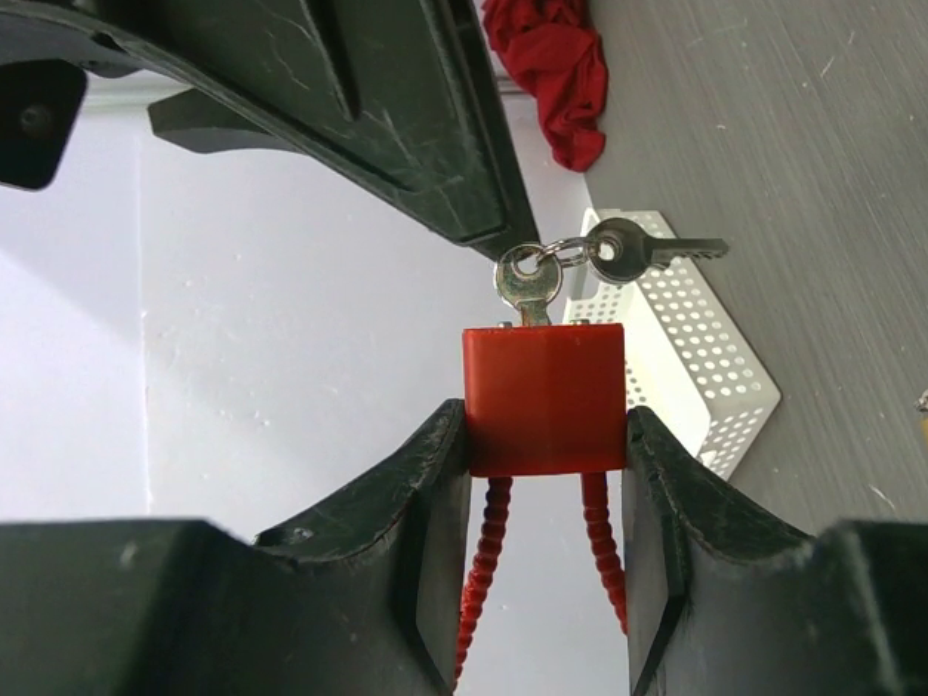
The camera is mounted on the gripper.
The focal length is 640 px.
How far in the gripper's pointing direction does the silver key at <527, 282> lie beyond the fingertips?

0.5 inches

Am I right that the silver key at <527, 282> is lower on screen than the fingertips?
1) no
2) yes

1

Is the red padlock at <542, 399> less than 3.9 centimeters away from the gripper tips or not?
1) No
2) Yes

2

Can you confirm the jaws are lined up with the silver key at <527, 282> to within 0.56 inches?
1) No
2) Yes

1

